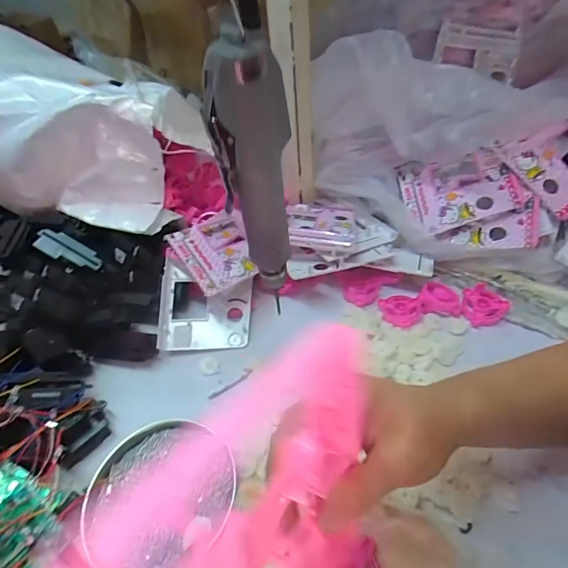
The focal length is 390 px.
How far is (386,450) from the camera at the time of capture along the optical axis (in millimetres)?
216

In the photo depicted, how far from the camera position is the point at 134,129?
52.0 cm

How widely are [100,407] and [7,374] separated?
0.324ft

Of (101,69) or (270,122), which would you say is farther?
(101,69)

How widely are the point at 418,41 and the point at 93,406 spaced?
69.1 centimetres

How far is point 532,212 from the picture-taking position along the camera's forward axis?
1.644 ft

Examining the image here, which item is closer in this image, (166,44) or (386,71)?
(386,71)

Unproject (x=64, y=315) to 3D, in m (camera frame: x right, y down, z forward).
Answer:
(-0.267, 0.038, 0.477)

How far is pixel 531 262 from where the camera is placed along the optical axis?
0.499 m

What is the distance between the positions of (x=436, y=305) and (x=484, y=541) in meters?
0.259

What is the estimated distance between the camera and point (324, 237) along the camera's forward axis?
53.6cm

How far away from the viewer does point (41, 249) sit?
518 millimetres

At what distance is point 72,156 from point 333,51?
14.72 inches

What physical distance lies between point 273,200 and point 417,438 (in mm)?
180

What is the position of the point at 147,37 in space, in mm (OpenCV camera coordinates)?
(-339, -612, 975)

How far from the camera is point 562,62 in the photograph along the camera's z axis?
1.725ft

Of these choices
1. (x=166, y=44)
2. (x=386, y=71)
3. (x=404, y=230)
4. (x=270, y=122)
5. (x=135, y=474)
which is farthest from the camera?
(x=166, y=44)

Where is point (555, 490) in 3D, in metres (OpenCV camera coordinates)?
(0.236, 0.180, 0.342)

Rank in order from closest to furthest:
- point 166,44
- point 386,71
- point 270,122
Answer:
point 270,122 → point 386,71 → point 166,44

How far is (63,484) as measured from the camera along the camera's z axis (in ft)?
1.299

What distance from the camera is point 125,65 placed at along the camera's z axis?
1.011 m

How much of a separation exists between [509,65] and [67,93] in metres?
0.659

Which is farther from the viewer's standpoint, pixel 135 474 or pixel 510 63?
pixel 510 63
